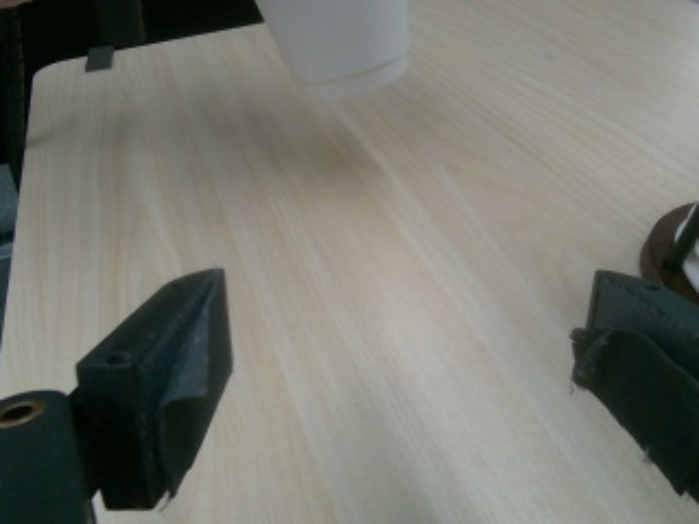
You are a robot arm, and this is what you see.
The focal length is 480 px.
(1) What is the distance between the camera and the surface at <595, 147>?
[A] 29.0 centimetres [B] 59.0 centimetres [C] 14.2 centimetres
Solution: A
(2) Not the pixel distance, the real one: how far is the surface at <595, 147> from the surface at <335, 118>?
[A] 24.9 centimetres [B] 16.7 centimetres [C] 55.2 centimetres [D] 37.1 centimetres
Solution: B
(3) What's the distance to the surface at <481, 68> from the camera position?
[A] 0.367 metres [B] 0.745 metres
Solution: A
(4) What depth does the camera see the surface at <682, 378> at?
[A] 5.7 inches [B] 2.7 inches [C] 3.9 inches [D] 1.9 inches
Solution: B
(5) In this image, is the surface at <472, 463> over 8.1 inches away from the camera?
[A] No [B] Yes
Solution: A
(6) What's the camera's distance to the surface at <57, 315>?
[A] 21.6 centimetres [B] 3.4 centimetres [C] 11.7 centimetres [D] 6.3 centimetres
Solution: A
